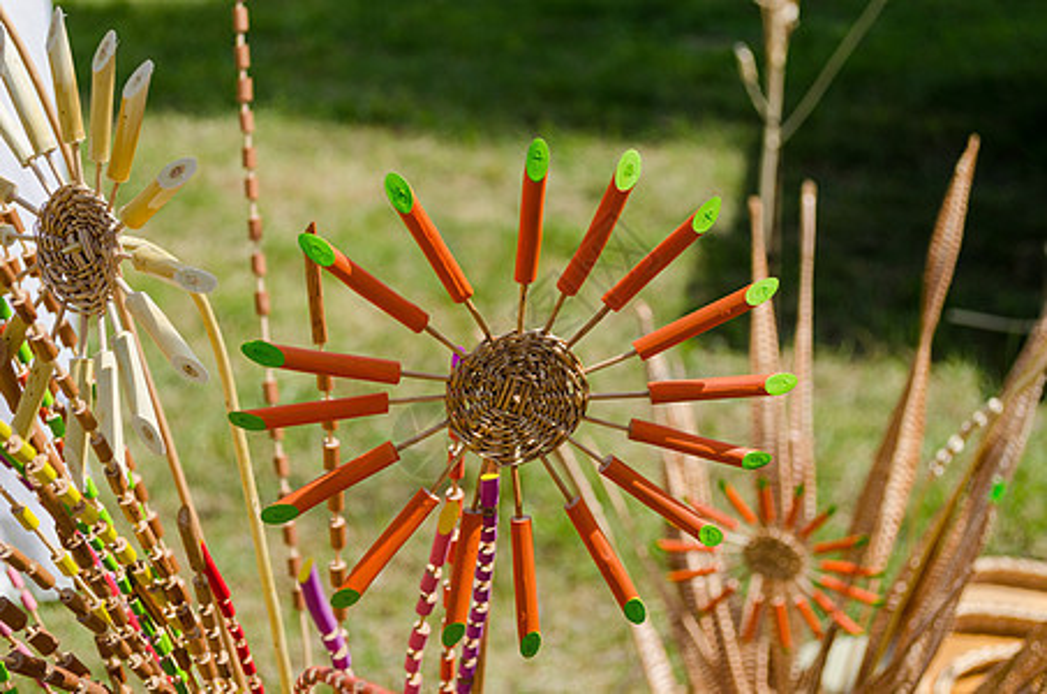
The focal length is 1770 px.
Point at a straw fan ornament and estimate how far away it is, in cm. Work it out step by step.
Location: (509, 408)
Edge pixels: (278, 523), (717, 213)
Apparent size = sqrt((717 - 278)^2 + (523 - 213)^2) = 537 px
Real size: about 20.2 cm
Depth = focal length * real size / apparent size = 1770 * 20.2 / 537 = 66.6 cm
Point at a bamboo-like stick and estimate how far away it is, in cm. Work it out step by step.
Location: (530, 223)
Edge pixels: (518, 331), (539, 137)
Apparent size = sqrt((539 - 518)^2 + (331 - 137)^2) = 195 px
Real size: about 7.1 cm
Depth = focal length * real size / apparent size = 1770 * 7.1 / 195 = 64.4 cm
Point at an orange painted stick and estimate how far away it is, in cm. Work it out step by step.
Location: (310, 412)
Edge pixels: (229, 419), (387, 403)
Apparent size = sqrt((387 - 229)^2 + (419 - 403)^2) = 159 px
Real size: about 5.6 cm
Depth = focal length * real size / apparent size = 1770 * 5.6 / 159 = 62.3 cm
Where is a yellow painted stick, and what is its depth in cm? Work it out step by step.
Location: (65, 79)
Edge pixels: (56, 8), (75, 142)
Apparent size = sqrt((75 - 56)^2 + (142 - 8)^2) = 135 px
Real size: about 5.0 cm
Depth = focal length * real size / apparent size = 1770 * 5.0 / 135 = 65.6 cm
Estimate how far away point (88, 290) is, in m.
0.659
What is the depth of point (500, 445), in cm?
67.0
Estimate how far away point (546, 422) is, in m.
0.669
